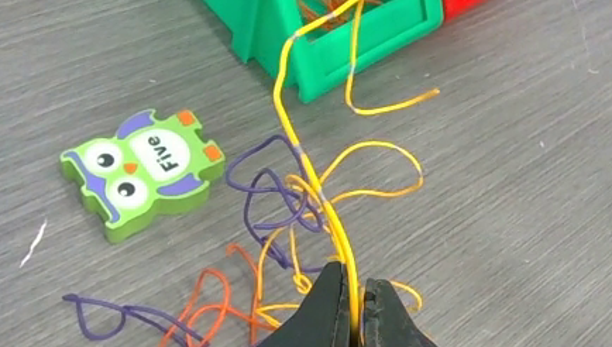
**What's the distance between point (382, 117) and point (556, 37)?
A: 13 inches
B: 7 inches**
B

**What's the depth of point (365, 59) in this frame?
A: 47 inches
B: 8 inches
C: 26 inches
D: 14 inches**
D

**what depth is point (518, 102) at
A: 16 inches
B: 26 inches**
A

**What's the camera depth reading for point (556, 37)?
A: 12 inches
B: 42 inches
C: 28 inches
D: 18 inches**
D

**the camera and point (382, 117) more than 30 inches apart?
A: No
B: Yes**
A

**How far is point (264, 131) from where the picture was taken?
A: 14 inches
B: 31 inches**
A

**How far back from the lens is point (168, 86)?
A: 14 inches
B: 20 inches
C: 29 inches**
A

